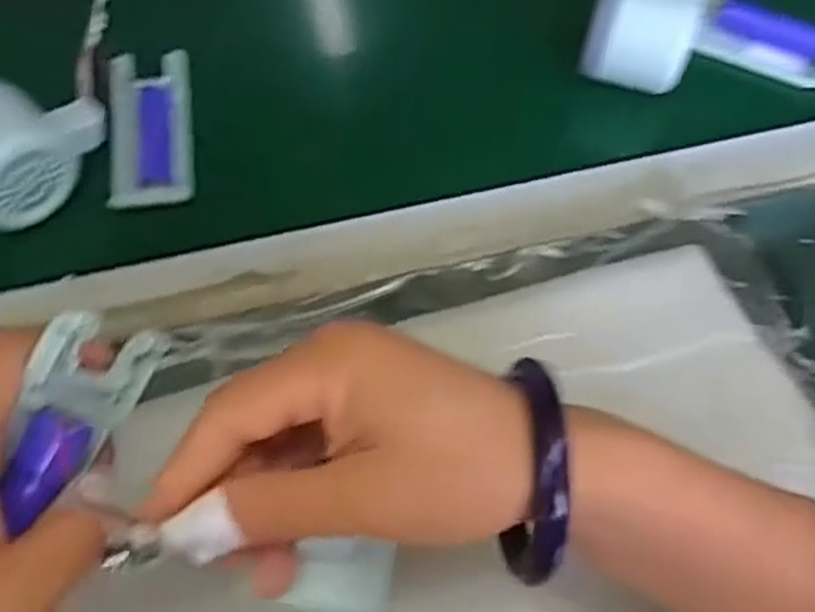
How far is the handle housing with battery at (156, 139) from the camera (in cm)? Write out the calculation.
Opposite edges: (130, 54), (130, 209)
True span ≈ 8.4 cm
Span in the image = 209 − 54 = 155 px
Focal length ≈ 810 px
Depth = focal length × true span / span in the image = 810 × 8.4 / 155 = 43.9 cm
